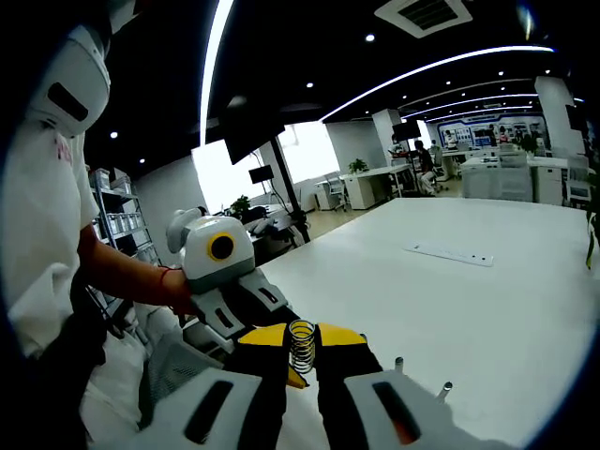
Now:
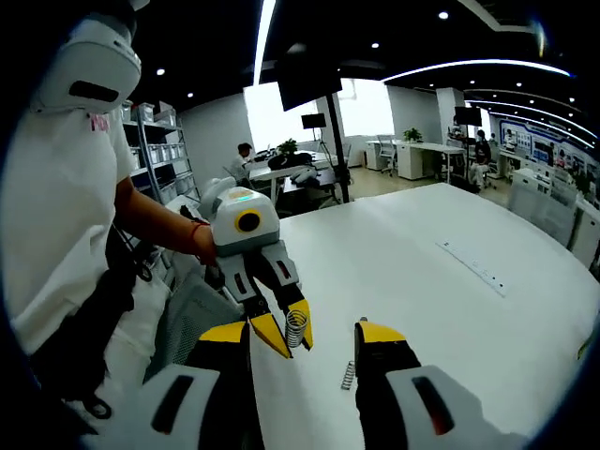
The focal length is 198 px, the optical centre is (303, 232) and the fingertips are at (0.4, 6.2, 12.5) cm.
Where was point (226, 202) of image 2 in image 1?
[195, 228]
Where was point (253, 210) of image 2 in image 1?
[225, 233]
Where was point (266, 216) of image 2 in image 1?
[239, 239]
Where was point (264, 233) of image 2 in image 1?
[240, 260]
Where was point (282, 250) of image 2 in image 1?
[262, 278]
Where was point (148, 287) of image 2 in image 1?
[121, 344]
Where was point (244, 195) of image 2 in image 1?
[212, 220]
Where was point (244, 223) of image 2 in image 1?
[217, 249]
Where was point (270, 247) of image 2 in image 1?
[248, 277]
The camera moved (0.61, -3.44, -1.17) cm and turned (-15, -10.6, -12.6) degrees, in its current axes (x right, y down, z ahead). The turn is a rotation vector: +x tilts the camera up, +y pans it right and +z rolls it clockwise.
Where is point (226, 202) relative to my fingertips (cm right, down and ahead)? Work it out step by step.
Same point in image 1: (195, 228)
Lens distortion: large, but it has little effect on this depth
Without the rotation = (195, 228) rotated by (15, 10.6, 12.6) degrees = (243, 158)
Parallax in y = 158 - 202 = -44 px
Pixels from centre = 158 - 232 = -74 px
Depth = (focal length · move down - pixels from centre · move ahead) / parallax = (198 · (-3.44) - (-74) · (-1.17)) / (-44) = (-681.12 - 86.58) / (-44) = -767.7 / (-44) = 17.4 cm
Right of the camera ≈ -7.3 cm
Down from the camera ≈ -2.8 cm
Offset = (right, down, depth) - fingertips = (-7.3, -2.8, 17.4) - (0.4, 6.2, 12.5) = (-7.7, -9.0, 4.9) cm
Between the fingers? no
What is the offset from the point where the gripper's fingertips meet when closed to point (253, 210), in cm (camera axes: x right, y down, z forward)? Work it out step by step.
Same point in image 1: (225, 233)
Lens distortion: small
Without the rotation = (225, 233) rotated by (15, 10.6, 12.6) degrees = (270, 168)
Parallax in y = 168 - 210 = -42 px
Pixels from centre = 168 - 232 = -64 px
Depth = (focal length · move down - pixels from centre · move ahead) / parallax = (198 · (-3.44) - (-64) · (-1.17)) / (-42) = (-681.12 - 74.88) / (-42) = -756 / (-42) = 18.0 cm
Right of the camera ≈ -4.7 cm
Down from the camera ≈ -2.1 cm
Offset = (right, down, depth) - fingertips = (-4.7, -2.1, 18.0) - (0.4, 6.2, 12.5) = (-5.1, -8.3, 5.5) cm
Between the fingers? no
